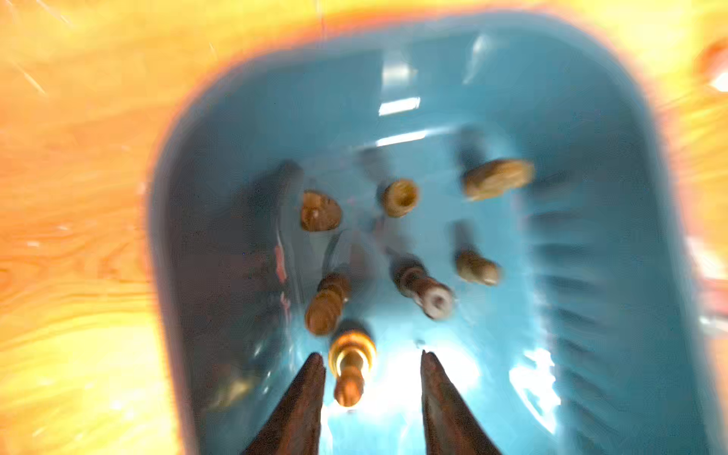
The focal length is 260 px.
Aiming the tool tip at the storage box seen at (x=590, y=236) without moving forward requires 98 millimeters to the right and 31 millimeters up.
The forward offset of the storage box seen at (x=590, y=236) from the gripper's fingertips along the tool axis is 35 millimeters.
